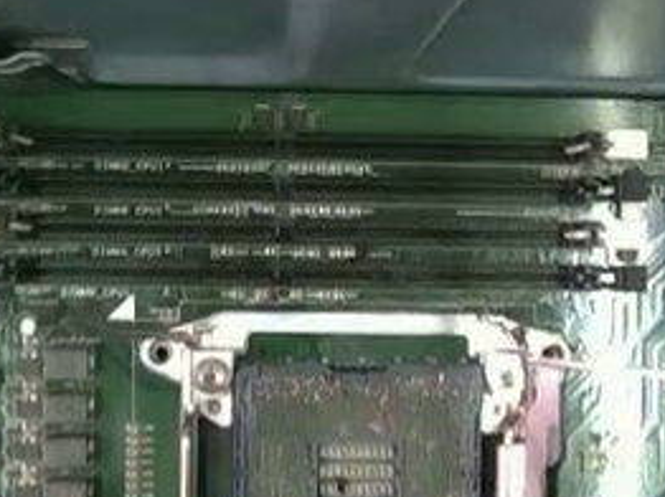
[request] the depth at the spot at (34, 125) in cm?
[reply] 23.8 cm
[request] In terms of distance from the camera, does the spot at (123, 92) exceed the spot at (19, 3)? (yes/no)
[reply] yes
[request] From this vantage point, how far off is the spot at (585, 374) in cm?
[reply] 24.8 cm
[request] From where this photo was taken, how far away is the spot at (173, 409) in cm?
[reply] 24.0 cm
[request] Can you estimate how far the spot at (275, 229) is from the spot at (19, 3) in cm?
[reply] 8.4 cm
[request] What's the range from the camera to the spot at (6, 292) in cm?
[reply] 23.6 cm
